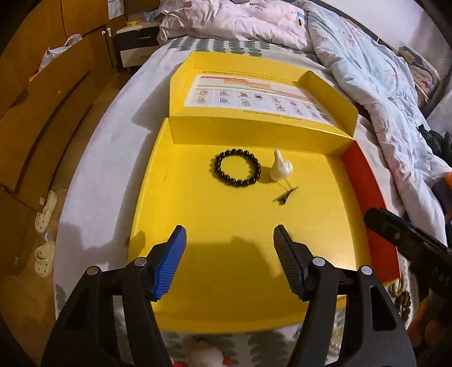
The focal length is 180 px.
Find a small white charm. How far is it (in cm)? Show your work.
Pixel: (281, 168)
Edge pixels: (272, 164), (292, 169)
Span in the image = √((292 − 272)² + (169 − 164)²) = 21 px
Actual span ≈ 2.8 cm
Distance from the camera = focal length × actual span ÷ span in the image = 180 × 2.8 ÷ 21 = 24.0 cm
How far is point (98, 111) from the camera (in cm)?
87.0
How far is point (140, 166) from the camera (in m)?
0.230
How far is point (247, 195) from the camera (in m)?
0.232
